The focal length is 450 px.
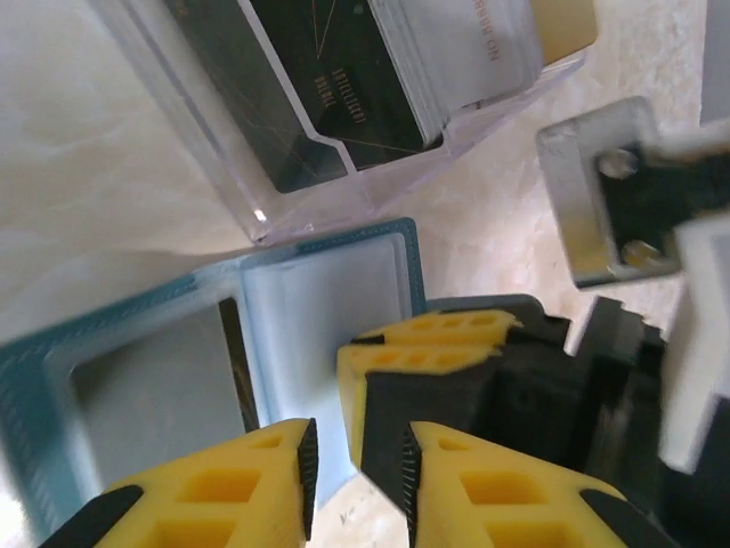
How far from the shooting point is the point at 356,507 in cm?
20.1

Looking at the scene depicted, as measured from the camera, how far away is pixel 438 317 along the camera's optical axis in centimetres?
17.2

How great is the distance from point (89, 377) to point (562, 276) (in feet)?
0.898

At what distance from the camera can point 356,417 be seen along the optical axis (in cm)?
13.9

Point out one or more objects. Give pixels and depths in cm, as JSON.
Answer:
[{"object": "credit cards", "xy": [342, 103], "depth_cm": 11.6}]

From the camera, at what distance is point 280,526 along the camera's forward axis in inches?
2.32

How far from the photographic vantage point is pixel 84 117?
11.9 centimetres

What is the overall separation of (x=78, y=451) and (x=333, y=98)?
120 mm

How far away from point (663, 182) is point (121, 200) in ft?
0.437

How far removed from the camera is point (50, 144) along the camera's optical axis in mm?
115

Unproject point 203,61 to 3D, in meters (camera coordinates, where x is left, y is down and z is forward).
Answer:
(0.045, -0.063, 0.130)

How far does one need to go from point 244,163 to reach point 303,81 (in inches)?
1.65

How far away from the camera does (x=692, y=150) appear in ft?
0.273

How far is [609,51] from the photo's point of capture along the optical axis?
0.300 meters

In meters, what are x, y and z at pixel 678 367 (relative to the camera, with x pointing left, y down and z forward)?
(-0.070, 0.019, 0.097)

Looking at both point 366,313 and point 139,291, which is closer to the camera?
point 139,291

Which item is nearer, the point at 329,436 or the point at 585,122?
the point at 585,122

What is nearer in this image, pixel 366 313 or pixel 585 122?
pixel 585 122
